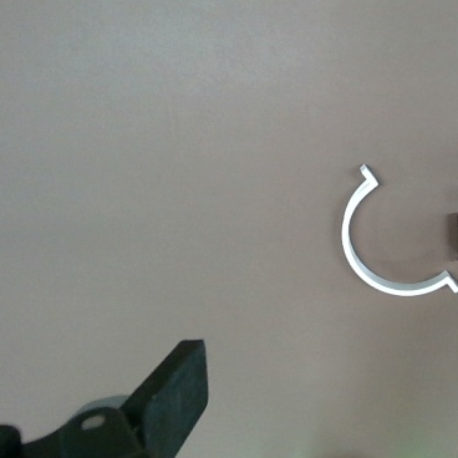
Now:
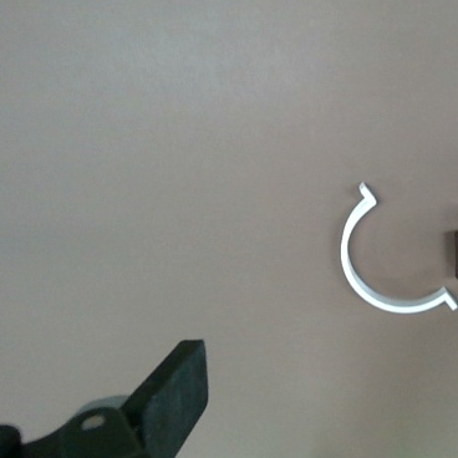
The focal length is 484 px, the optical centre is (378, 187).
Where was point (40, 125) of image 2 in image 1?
[36, 105]
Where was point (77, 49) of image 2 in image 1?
[74, 27]
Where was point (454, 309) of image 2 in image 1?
[456, 292]
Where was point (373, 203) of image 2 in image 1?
[375, 185]
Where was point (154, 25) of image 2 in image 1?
[152, 3]
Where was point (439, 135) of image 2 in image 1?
[442, 115]
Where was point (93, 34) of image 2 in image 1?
[90, 12]
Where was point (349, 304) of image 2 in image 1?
[350, 287]
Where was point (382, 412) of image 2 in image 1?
[384, 396]
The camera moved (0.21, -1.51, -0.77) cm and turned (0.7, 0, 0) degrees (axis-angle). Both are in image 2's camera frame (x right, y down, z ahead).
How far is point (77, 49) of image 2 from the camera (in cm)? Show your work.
In image 1: (74, 27)
Lens distortion: small
Corrected for the turn = (74, 27) rotated by (-0.7, 0, 0) degrees = (75, 34)
Parallax in y = 34 - 49 = -15 px
Pixels from centre = 34 - 187 = -153 px
Depth = (focal length * move down - pixels from centre * move ahead) / parallax = (484 * (-1.51) - (-153) * (-0.77)) / (-15) = (-730.84 - 117.81) / (-15) = -848.65 / (-15) = 56.6 cm
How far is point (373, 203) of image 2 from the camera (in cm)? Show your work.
In image 1: (375, 185)
Lens distortion: small
Corrected for the turn = (375, 185) rotated by (-0.7, 0, 0) degrees = (375, 191)
Parallax in y = 191 - 203 = -12 px
Pixels from centre = 191 - 187 = 4 px
Depth = (focal length * move down - pixels from centre * move ahead) / parallax = (484 * (-1.51) - 4 * (-0.77)) / (-12) = (-730.84 - (-3.08)) / (-12) = -727.76 / (-12) = 60.6 cm
